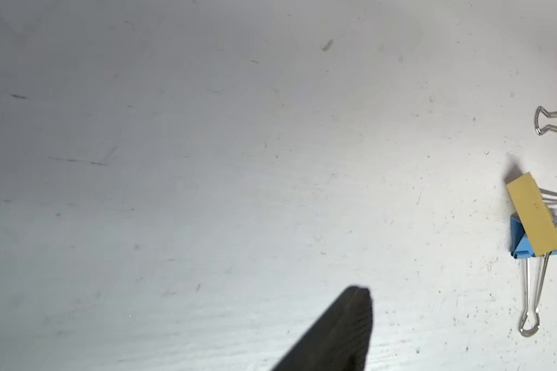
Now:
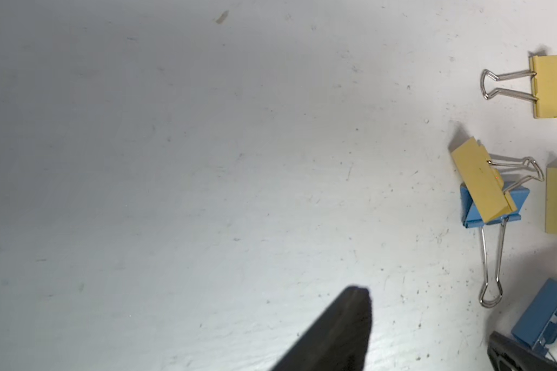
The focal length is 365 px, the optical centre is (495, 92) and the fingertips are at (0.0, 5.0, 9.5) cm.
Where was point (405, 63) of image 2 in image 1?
[473, 96]
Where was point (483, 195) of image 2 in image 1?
[536, 230]
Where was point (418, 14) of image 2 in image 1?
[487, 51]
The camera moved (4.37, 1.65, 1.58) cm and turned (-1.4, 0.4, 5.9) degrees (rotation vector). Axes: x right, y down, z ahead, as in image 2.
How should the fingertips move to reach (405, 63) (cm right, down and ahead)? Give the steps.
Match in image 1: (473, 96)
Lens distortion: small
Without the rotation = (473, 96) rotated by (1.4, -0.4, -5.9) degrees = (471, 89)
Shift in x = 471 - 405 = 66 px
Pixels from centre = 471 - 495 = -24 px
Depth = (focal length × move right - pixels from centre × move ahead) / shift = (365 × 4.37 - (-24) × 1.58) / 66 = (1595.05 - (-37.92)) / 66 = 1632.97 / 66 = 24.7 cm
Right of the camera ≈ -6.2 cm
Down from the camera ≈ -1.8 cm
Offset = (right, down, depth) - fingertips = (-6.2, -1.8, 24.7) - (0.0, 5.0, 9.5) = (-6.2, -6.8, 15.2) cm
Between the fingers? no
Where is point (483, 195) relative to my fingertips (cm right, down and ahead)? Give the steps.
Match in image 1: (536, 230)
Lens distortion: small
Without the rotation = (536, 230) rotated by (1.4, -0.4, -5.9) degrees = (546, 215)
Shift in x = 546 - 483 = 63 px
Pixels from centre = 546 - 495 = 51 px
Depth = (focal length × move right - pixels from centre × move ahead) / shift = (365 × 4.37 - 51 × 1.58) / 63 = (1595.05 - 80.58) / 63 = 1514.47 / 63 = 24.0 cm
Right of the camera ≈ -0.8 cm
Down from the camera ≈ 6.4 cm
Offset = (right, down, depth) - fingertips = (-0.8, 6.4, 24.0) - (0.0, 5.0, 9.5) = (-0.8, 1.4, 14.5) cm
Between the fingers? no
